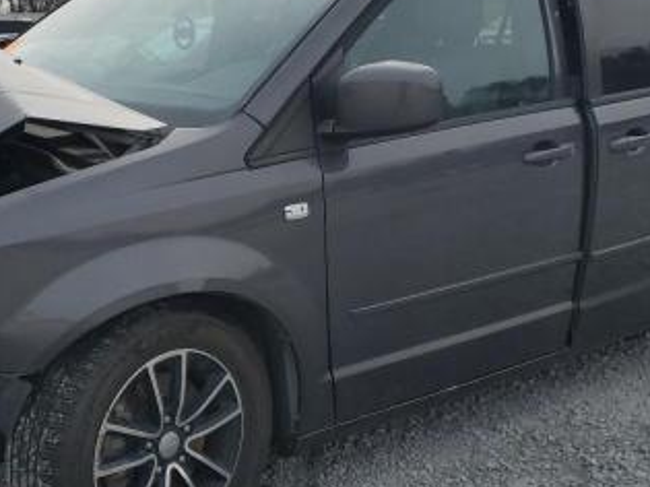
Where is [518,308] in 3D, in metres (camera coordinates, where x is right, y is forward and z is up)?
(0.66, 3.34, -0.22)

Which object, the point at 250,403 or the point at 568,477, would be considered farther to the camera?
the point at 568,477

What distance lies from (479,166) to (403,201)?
0.34 m

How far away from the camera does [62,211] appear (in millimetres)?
2304

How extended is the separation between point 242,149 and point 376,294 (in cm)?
63

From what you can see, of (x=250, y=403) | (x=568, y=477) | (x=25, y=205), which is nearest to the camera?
(x=25, y=205)

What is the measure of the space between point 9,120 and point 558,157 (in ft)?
6.11

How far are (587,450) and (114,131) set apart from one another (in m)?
2.04

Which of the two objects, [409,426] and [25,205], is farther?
[409,426]

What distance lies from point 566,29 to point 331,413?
1602mm

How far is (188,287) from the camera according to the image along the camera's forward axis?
2.46 meters

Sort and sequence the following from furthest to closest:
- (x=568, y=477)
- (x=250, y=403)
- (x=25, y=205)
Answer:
(x=568, y=477)
(x=250, y=403)
(x=25, y=205)

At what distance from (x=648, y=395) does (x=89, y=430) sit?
2.45 metres

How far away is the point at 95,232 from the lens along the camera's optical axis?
234 cm

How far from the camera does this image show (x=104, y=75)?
3166 mm

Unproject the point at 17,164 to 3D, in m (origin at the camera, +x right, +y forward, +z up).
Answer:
(-0.80, 2.45, 0.21)

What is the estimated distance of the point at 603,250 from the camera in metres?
3.56

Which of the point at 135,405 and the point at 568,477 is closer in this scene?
the point at 135,405

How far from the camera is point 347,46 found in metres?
2.82

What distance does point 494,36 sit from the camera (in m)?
3.23

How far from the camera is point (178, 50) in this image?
10.2 ft

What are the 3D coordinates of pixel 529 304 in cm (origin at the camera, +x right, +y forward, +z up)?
(70, 337, -21)

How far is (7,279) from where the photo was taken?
87.3 inches
